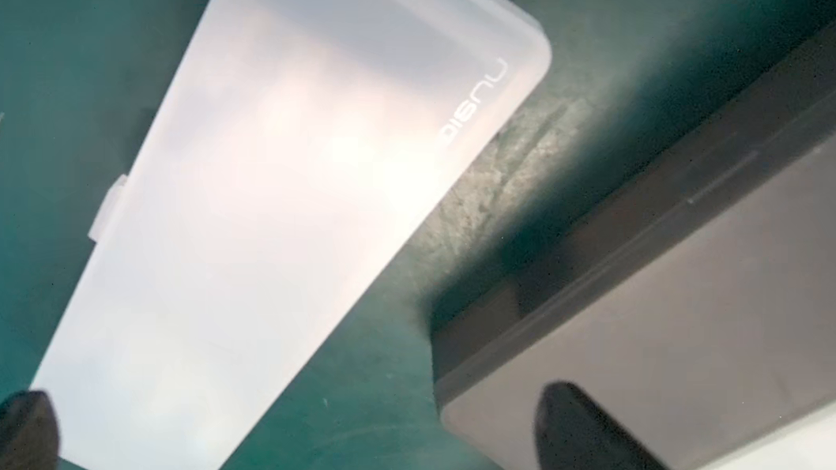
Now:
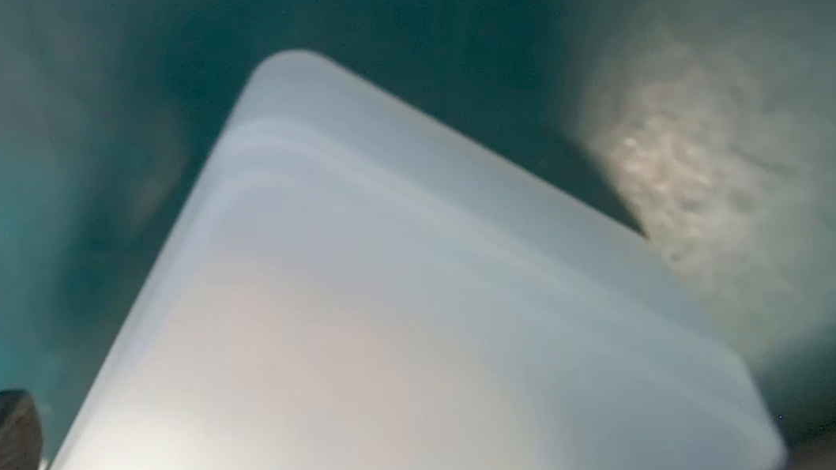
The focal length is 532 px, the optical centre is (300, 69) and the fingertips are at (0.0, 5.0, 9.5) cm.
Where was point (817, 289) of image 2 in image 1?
[618, 41]
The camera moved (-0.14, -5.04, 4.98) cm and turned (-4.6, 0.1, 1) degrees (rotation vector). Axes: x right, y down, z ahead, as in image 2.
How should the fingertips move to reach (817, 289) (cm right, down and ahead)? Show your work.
In image 1: (618, 41)
Lens distortion: small
Without the rotation = (618, 41) rotated by (4.6, -0.1, -1) degrees = (618, -8)
Disparity in y = -8 - 289 = -297 px
Pixels from centre = -8 - 69 = -77 px
Depth = (focal length · move down - pixels from centre · move ahead) / disparity = (532 · (-5.04) - (-77) · 4.98) / (-297) = (-2681.28 - (-383.46)) / (-297) = -2297.82 / (-297) = 7.7 cm
Right of the camera ≈ 7.6 cm
Down from the camera ≈ 3.0 cm
Offset = (right, down, depth) - fingertips = (7.6, 3.0, 7.7) - (0.0, 5.0, 9.5) = (7.6, -2.0, -1.8) cm
Between the fingers? no
